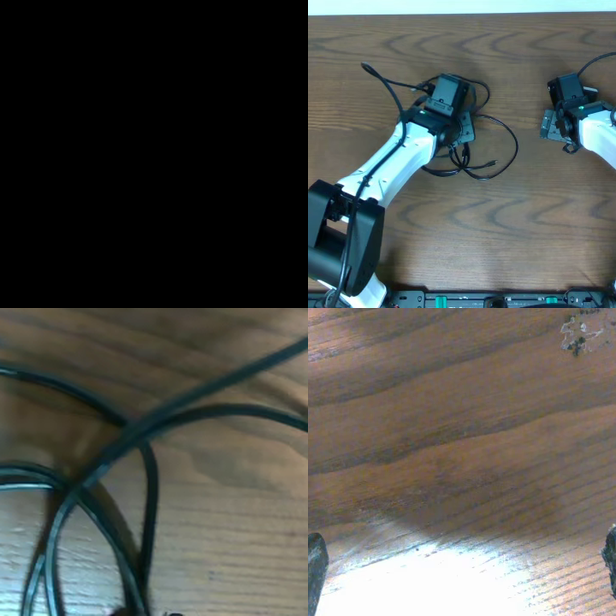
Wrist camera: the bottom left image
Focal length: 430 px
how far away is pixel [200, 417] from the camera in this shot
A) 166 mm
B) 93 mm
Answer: A
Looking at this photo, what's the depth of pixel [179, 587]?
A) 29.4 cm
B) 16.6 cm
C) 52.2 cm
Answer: B
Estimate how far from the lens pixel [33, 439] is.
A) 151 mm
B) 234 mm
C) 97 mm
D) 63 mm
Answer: A
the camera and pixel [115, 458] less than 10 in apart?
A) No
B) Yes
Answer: B
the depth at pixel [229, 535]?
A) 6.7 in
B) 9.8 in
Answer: A
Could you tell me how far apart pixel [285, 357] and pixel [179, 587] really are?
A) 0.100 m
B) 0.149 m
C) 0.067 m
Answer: A
